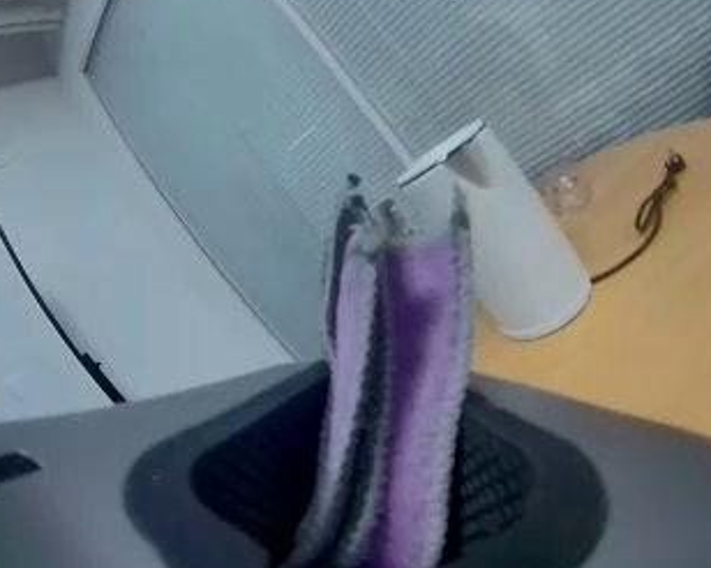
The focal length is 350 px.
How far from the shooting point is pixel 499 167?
1.084 feet

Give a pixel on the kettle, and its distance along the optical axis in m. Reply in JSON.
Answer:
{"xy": [515, 245], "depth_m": 0.358}

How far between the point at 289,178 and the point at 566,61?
0.919 m

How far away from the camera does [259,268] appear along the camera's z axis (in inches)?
58.54

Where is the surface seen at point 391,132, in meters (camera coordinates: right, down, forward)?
(0.099, -0.418, 0.901)

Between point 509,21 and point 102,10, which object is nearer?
point 509,21

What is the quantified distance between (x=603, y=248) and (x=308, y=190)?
925 mm

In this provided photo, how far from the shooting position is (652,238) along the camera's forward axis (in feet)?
1.207

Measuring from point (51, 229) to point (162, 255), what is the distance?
0.532m

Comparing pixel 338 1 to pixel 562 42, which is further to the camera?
pixel 338 1

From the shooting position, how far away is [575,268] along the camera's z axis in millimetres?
370

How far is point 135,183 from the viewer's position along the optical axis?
1.491 meters

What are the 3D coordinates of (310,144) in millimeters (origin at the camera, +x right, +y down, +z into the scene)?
(-149, -438, 1042)

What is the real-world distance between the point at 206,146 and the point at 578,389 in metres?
1.372

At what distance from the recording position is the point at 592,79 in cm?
61.8

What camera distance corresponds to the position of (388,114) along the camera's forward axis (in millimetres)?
891

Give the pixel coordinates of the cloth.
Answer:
(412, 333)

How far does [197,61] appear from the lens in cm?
102.9

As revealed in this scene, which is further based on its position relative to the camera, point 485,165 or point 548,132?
point 548,132
